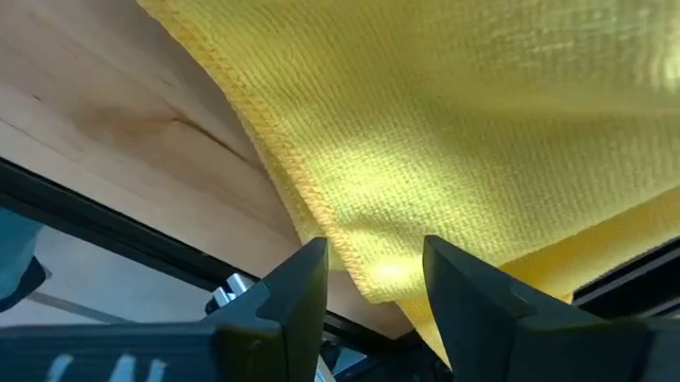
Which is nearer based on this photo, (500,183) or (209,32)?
(209,32)

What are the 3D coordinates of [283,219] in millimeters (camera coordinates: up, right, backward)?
(-11, -24, -134)

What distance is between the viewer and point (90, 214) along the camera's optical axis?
0.124m

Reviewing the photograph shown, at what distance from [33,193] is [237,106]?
0.081 m

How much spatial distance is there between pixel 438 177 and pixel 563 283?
0.083m

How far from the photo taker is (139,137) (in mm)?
108

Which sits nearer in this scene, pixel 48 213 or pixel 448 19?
pixel 448 19

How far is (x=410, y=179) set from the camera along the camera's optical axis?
12.1 centimetres

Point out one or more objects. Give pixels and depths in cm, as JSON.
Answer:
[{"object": "towel", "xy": [367, 271], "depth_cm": 13.7}]

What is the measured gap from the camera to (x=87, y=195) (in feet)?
0.392

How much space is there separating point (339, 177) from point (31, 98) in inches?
3.64

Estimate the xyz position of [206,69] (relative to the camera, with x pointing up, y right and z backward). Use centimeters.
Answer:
(3.3, -3.8, -9.3)

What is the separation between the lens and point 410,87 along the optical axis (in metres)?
0.103

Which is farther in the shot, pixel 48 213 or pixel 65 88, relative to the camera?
pixel 48 213

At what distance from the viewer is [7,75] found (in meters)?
0.093

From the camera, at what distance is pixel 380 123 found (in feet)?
0.360

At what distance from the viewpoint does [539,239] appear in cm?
12.8
